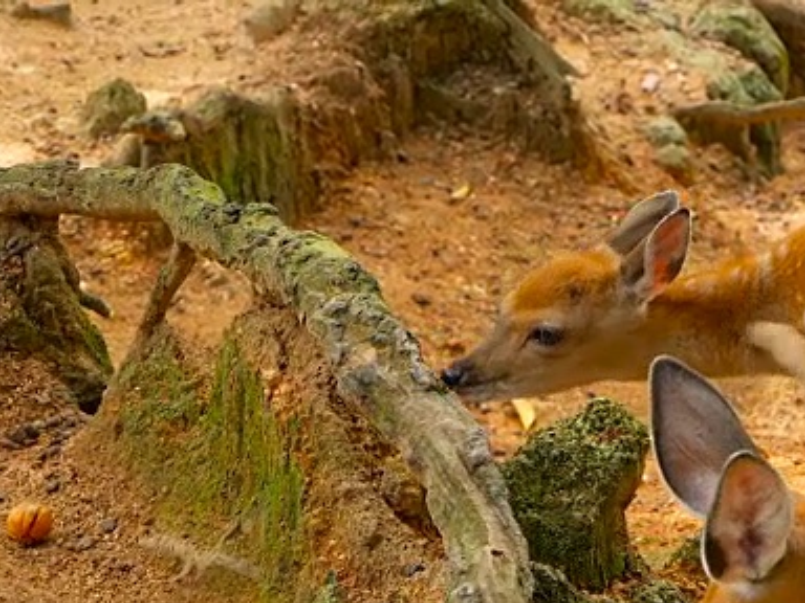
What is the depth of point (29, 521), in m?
6.07
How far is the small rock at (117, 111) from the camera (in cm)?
967.2
